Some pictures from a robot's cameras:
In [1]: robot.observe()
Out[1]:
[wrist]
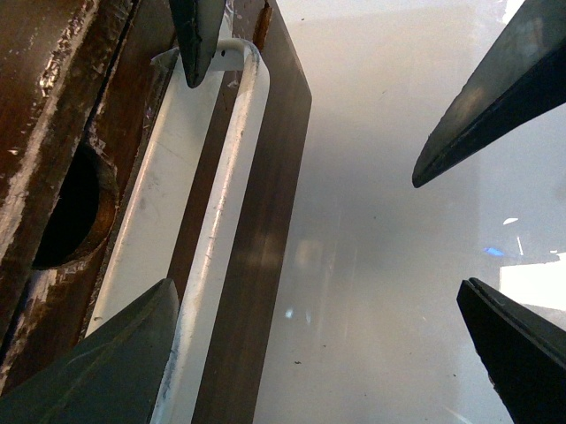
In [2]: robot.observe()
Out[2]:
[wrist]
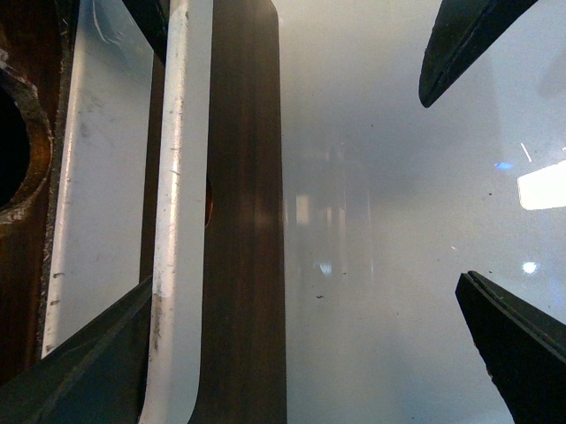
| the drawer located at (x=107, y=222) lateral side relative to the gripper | left |
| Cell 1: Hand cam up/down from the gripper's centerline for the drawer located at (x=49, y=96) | up |
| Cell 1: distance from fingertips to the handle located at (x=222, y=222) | 3.9 centimetres |
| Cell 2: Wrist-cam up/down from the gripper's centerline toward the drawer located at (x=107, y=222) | up |
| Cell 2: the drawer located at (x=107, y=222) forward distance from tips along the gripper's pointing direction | 0.8 centimetres |
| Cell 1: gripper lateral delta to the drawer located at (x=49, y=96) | 7.5 centimetres to the left |
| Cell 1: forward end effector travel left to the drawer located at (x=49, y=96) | 2.3 centimetres |
